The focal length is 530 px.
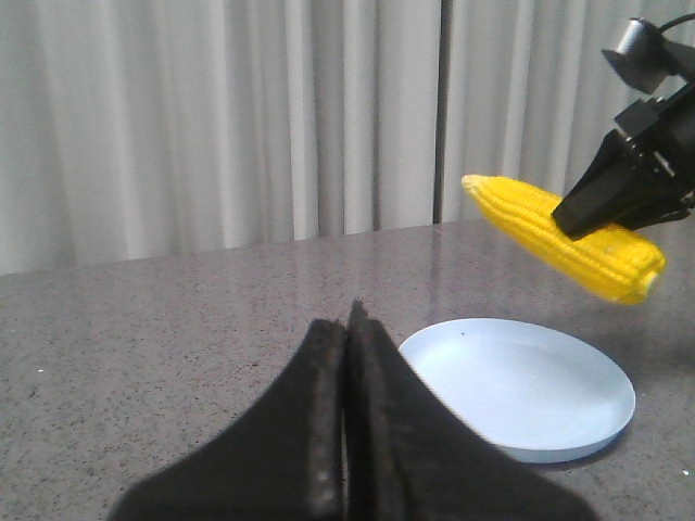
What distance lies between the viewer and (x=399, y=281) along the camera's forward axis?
66.6 centimetres

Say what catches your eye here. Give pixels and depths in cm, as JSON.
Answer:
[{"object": "corn", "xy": [593, 259], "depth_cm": 37.2}, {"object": "plate", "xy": [521, 392], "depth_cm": 43.3}]

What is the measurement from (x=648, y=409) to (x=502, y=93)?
60.0 centimetres

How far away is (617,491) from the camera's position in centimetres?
33.8

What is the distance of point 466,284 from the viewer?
0.65 metres

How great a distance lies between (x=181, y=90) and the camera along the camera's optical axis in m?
0.73

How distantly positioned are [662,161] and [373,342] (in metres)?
0.35

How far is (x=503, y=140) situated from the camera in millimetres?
914

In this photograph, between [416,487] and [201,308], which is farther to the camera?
[201,308]

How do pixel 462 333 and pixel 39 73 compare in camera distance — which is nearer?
pixel 462 333

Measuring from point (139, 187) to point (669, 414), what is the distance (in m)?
0.65

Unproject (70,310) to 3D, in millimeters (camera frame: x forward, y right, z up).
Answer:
(597, -309, -83)

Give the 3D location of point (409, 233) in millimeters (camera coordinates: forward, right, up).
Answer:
(856, 99, 4)

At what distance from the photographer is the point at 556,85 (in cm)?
91.7

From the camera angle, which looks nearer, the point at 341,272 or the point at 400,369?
the point at 400,369

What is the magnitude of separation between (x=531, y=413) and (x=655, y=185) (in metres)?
0.19

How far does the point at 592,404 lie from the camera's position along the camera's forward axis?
1.358ft

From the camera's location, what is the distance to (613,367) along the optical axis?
1.438ft
